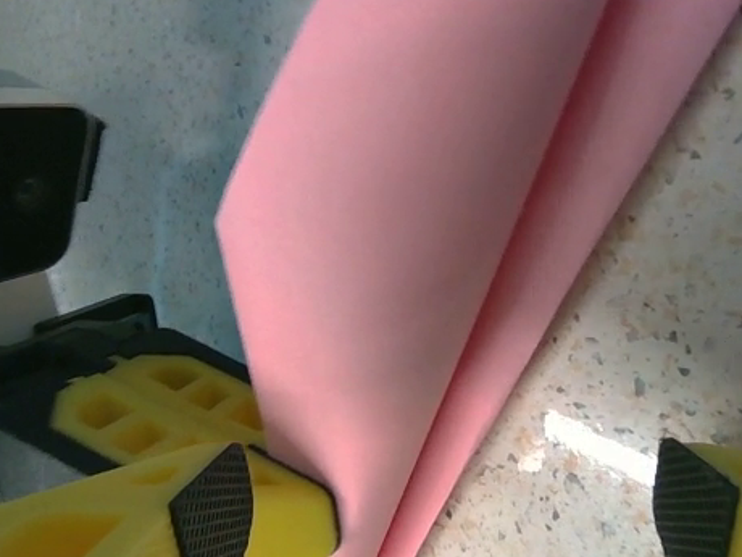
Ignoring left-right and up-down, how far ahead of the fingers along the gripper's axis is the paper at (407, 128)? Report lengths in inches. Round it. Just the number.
1
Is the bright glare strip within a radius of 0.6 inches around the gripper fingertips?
Nope
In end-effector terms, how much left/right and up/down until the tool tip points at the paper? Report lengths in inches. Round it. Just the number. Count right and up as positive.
[+0, +2]
